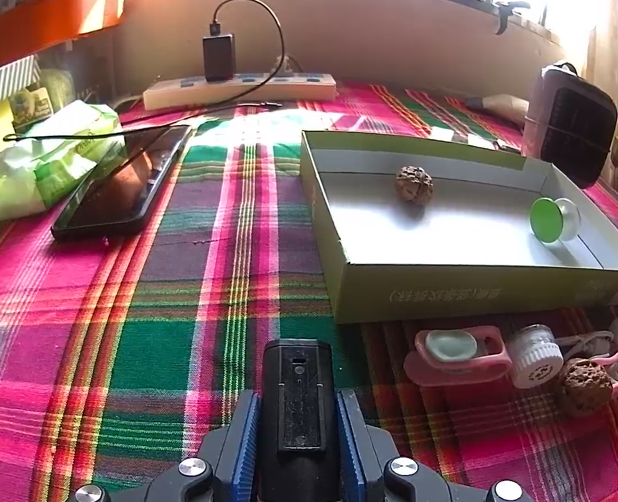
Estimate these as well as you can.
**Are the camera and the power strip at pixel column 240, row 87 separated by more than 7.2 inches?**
Yes

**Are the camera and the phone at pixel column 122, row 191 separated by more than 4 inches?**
Yes

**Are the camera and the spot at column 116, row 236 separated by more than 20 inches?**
No

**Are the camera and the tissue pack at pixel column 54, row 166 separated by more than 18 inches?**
No

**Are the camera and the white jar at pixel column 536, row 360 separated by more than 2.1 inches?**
Yes

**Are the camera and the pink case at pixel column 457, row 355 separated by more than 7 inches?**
No

